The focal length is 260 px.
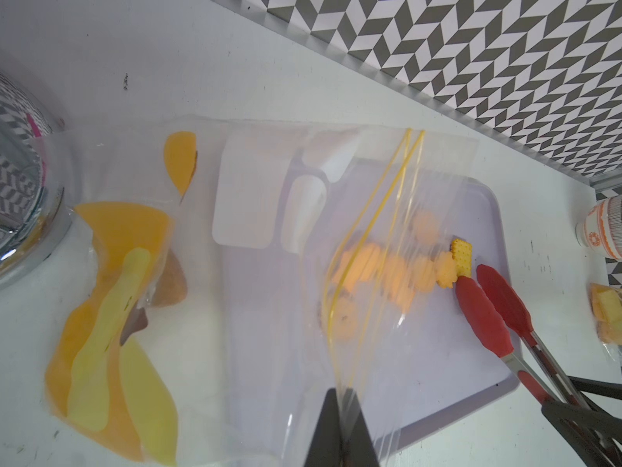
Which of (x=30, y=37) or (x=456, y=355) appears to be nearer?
(x=30, y=37)

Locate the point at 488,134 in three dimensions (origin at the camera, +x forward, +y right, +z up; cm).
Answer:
(44.7, 30.9, 16.1)

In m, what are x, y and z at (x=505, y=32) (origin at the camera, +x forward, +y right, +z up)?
(0.302, 0.226, 0.219)

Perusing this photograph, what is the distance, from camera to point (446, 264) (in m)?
0.313

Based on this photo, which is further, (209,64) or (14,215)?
(209,64)

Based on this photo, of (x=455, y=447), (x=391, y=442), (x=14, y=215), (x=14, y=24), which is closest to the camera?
(x=14, y=215)

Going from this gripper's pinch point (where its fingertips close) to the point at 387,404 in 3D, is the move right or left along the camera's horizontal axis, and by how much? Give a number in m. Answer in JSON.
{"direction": "right", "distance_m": 0.074}

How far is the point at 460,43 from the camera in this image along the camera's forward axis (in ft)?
1.036

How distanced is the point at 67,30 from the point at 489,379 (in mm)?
532

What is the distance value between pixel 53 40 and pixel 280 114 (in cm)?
16.8

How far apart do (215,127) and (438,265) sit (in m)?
0.279

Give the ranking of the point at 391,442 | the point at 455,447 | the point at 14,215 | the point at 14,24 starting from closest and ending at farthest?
the point at 14,215, the point at 14,24, the point at 391,442, the point at 455,447

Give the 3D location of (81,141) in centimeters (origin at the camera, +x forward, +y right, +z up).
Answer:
(19.1, -15.8, 5.9)

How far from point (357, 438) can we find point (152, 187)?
207mm

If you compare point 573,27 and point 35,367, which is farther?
point 573,27

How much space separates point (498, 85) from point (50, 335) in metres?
0.537

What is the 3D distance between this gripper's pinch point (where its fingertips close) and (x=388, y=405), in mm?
211

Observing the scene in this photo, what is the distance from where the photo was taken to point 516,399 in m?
0.345

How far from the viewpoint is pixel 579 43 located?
12.13 inches

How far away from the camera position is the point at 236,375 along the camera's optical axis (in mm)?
197

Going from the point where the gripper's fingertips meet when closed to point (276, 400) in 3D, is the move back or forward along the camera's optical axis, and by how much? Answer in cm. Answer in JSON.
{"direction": "forward", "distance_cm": 10.6}

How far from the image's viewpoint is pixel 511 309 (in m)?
0.298

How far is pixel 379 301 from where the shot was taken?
26.3 cm

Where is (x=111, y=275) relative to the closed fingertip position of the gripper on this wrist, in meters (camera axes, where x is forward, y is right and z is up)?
(0.082, -0.134, 0.028)

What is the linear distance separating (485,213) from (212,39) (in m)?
0.406

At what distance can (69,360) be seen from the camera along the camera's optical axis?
6.46 inches

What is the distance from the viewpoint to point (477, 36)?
12.12 inches
